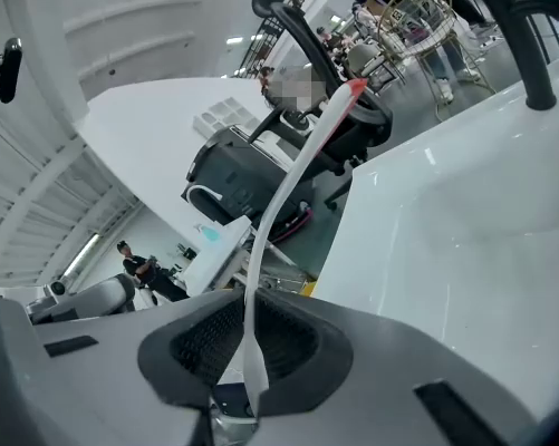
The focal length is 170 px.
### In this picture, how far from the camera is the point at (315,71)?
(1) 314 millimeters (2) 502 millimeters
(2) 502 millimeters

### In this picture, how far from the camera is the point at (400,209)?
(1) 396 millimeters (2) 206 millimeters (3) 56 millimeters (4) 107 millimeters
(2) 206 millimeters

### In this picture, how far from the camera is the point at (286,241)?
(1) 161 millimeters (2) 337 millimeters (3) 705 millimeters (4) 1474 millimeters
(4) 1474 millimeters

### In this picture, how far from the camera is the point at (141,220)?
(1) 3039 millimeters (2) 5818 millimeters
(1) 3039 millimeters

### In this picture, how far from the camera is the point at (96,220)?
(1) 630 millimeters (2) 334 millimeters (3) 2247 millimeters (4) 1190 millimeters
(3) 2247 millimeters

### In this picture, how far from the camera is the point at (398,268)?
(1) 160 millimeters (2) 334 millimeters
(1) 160 millimeters

